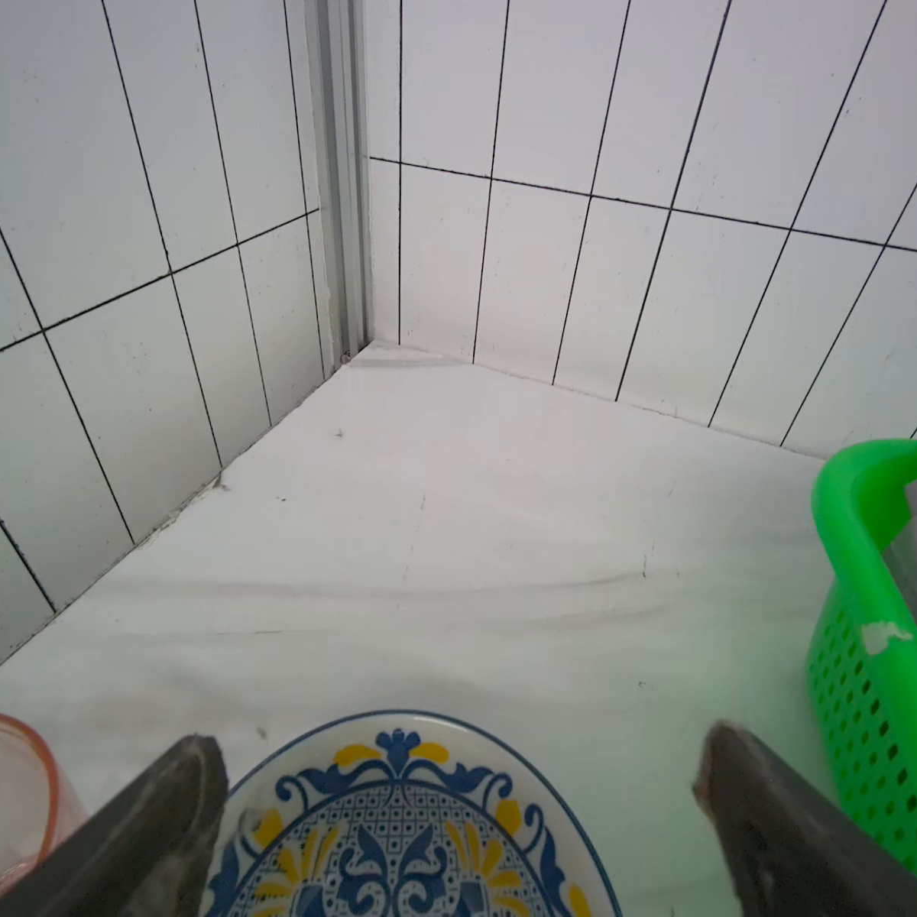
How far off are the gripper fingertips from the basket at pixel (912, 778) in centimetres? Roughly is fine. About 13 cm
